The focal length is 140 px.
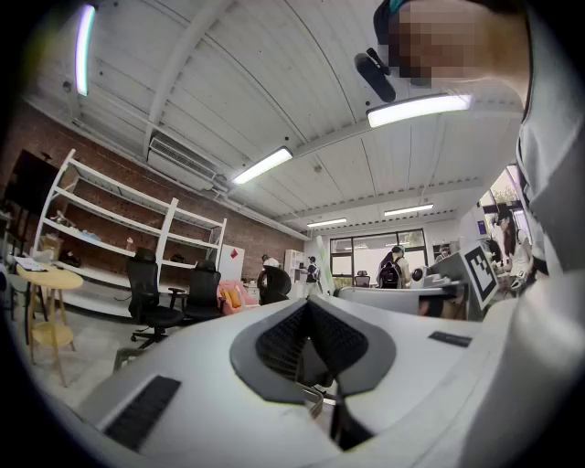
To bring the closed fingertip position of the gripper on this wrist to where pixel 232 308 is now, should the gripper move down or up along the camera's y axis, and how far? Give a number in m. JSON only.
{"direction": "down", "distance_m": 1.020}

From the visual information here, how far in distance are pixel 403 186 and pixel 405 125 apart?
4.770ft

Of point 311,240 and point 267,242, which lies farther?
point 311,240

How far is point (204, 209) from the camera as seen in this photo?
252.1cm

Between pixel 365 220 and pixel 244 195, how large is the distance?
354.2 centimetres

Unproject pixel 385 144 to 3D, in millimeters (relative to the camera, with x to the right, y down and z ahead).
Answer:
(1218, -1218, 1537)

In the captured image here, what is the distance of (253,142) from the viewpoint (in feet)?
5.453

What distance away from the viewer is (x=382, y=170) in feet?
6.680

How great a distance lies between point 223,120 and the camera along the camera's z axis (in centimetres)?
129.4

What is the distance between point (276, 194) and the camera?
303.4 centimetres

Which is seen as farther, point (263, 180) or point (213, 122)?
point (263, 180)

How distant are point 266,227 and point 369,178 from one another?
2950 millimetres

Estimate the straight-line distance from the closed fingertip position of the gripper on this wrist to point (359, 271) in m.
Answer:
4.556

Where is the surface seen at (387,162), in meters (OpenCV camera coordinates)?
(1.428, -1.121, 1.838)

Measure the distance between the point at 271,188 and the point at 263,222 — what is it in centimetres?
122.0

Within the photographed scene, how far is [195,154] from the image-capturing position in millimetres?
1765

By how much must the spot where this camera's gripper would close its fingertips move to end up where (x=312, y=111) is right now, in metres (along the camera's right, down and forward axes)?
(0.152, -1.392, 1.129)

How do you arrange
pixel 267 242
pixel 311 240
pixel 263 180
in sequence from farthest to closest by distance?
pixel 311 240 → pixel 267 242 → pixel 263 180

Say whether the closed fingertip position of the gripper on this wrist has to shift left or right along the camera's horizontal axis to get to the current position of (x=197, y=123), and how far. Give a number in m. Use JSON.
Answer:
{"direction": "left", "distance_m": 1.308}

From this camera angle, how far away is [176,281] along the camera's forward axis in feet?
5.997

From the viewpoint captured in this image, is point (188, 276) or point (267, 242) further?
point (267, 242)

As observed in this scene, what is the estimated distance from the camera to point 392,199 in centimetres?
258.2

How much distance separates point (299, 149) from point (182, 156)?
1813 mm

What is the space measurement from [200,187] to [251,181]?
1.020 meters

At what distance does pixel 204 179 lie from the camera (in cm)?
207.1

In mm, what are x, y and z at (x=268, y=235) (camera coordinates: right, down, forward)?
(-869, 96, 4004)

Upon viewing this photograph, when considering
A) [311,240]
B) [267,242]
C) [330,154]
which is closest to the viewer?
[330,154]
